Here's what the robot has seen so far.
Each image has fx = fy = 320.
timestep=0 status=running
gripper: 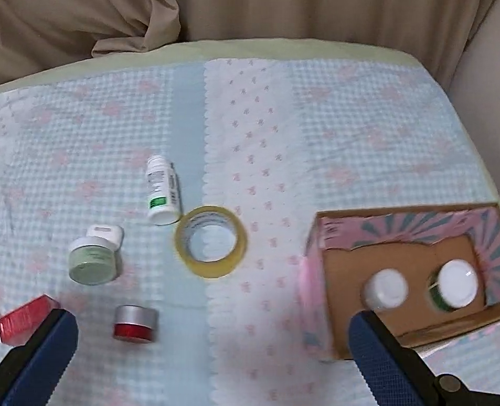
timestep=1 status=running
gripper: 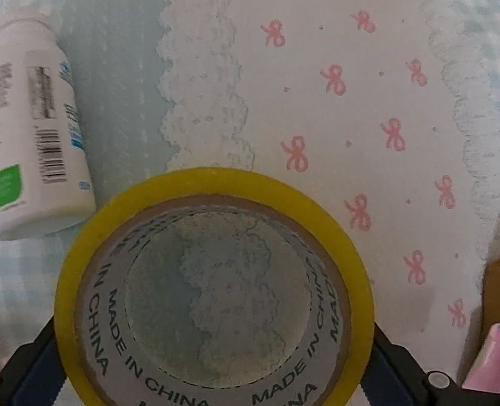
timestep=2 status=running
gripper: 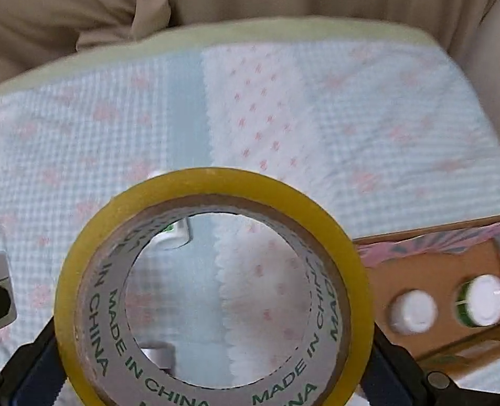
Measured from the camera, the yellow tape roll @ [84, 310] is 3.4 inches away.
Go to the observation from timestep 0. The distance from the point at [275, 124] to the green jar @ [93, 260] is 14.7 inches.
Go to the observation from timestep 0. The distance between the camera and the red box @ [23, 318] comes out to 13.4 inches.
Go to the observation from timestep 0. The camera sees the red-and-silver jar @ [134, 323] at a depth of 13.6 inches.
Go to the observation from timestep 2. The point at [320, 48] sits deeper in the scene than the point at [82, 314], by 18.9 inches.
